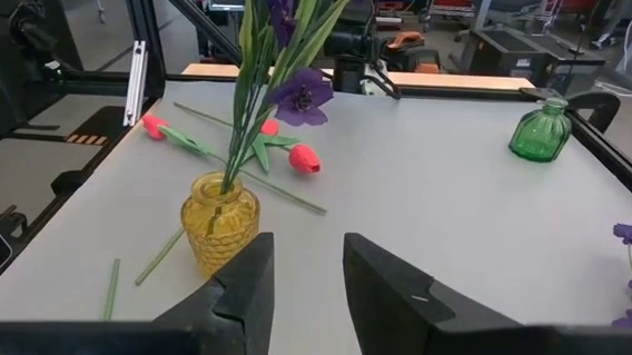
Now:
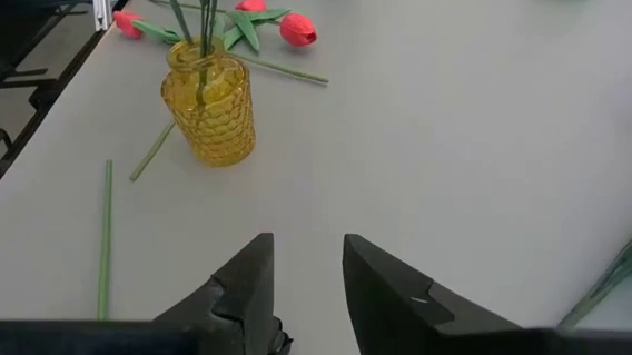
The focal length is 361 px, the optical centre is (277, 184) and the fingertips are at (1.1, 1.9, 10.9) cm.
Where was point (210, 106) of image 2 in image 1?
[222, 236]
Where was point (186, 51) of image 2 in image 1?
[209, 185]
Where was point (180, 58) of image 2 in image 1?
[203, 191]
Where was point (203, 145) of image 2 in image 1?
[208, 264]
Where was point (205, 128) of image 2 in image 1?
[214, 252]
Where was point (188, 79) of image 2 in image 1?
[206, 208]
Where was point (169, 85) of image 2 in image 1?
[188, 207]
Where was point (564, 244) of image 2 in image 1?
out of view
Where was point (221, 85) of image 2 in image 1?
[234, 218]
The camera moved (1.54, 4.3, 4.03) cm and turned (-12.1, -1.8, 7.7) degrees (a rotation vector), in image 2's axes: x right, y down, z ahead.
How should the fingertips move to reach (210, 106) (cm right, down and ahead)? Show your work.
In image 1: (222, 236)
Lens distortion: small
Corrected for the turn = (222, 236) rotated by (12.1, 1.8, -7.7) degrees = (236, 166)
Shift in y = 166 - 106 = 60 px
Pixels from centre = 166 - 184 = -18 px
Depth = (focal length · move down - pixels from centre · move ahead) / shift = (361 · 4.3 - (-18) · 4.03) / 60 = (1552.3 - (-72.54)) / 60 = 1624.84 / 60 = 27.1 cm
Right of the camera = (x - centre x) · depth / focal length = (210 - 277) · 27.1 / 361 = -5.0 cm
Down from the camera = (y - centre y) · depth / focal length = (106 - 184) · 27.1 / 361 = -5.9 cm
From the fingertips = (right, down, depth) - fingertips = (-5.0, -5.9, 27.1) - (1.1, 1.9, 10.9) = (-6.1, -7.8, 16.2) cm
Would the fingertips close on that exact spot? no
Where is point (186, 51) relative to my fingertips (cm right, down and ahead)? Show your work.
In image 1: (209, 185)
Lens distortion: small
Corrected for the turn = (209, 185) rotated by (12.1, 1.8, -7.7) degrees = (215, 117)
Shift in y = 117 - 51 = 66 px
Pixels from centre = 117 - 184 = -67 px
Depth = (focal length · move down - pixels from centre · move ahead) / shift = (361 · 4.3 - (-67) · 4.03) / 66 = (1552.3 - (-270.01)) / 66 = 1822.31 / 66 = 27.6 cm
Right of the camera = (x - centre x) · depth / focal length = (186 - 277) · 27.6 / 361 = -7.0 cm
Down from the camera = (y - centre y) · depth / focal length = (51 - 184) · 27.6 / 361 = -10.2 cm
From the fingertips = (right, down, depth) - fingertips = (-7.0, -10.2, 27.6) - (1.1, 1.9, 10.9) = (-8.1, -12.1, 16.7) cm
Would the fingertips close on that exact spot? no
